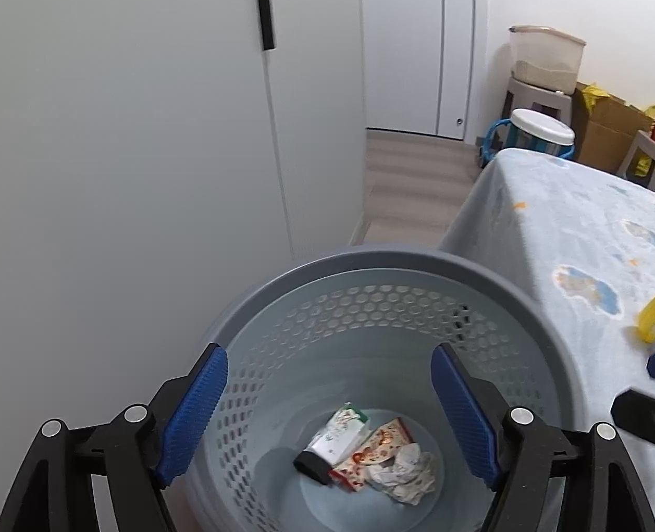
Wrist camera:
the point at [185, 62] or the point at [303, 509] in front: The point at [185, 62].
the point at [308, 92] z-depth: 46.6 cm.
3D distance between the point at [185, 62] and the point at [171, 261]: 18.1 cm.
